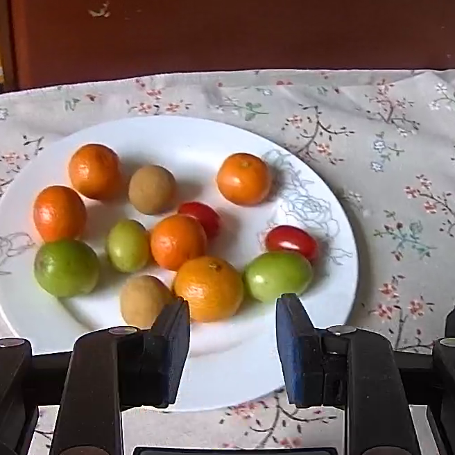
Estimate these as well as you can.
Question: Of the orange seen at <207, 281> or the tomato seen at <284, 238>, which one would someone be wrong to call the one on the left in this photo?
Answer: the tomato

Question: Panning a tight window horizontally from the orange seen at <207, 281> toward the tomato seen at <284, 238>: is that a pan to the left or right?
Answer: right

